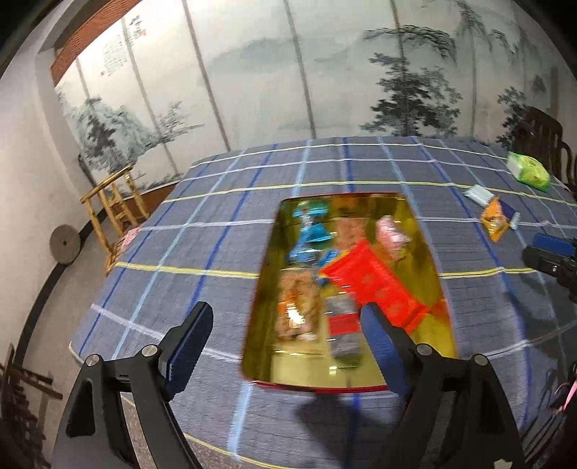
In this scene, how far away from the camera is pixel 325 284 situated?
24.9 cm

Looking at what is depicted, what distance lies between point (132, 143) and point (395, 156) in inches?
65.41

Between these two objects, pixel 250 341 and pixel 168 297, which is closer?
pixel 250 341

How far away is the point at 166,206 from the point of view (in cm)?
49.3

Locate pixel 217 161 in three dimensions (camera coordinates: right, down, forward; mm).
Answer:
(-221, -267, 644)

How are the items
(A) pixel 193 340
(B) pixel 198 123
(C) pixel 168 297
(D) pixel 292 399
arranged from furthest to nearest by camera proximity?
(B) pixel 198 123
(C) pixel 168 297
(D) pixel 292 399
(A) pixel 193 340

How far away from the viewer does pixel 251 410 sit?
0.164 metres

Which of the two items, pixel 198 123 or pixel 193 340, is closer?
pixel 193 340

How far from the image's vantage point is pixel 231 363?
20.3cm

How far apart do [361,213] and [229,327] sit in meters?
0.230

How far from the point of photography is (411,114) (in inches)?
33.88

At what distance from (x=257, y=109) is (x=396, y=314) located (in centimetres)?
115.3

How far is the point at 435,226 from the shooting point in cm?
27.9

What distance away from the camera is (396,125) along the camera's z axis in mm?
923

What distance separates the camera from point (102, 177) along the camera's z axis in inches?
55.44

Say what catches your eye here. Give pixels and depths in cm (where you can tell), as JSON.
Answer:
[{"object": "red snack packet", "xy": [378, 285], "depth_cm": 20.2}, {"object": "bamboo rack", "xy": [115, 206]}, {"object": "dark wooden chair", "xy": [541, 134]}, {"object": "stone wheel", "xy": [65, 245]}, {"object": "gold tin tray", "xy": [438, 285], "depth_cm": 16.8}, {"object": "green tissue pack", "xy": [528, 171]}]

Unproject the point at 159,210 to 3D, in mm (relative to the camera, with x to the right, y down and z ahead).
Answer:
(-320, -89, 489)

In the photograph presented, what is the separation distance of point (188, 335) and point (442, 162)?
57.7 cm
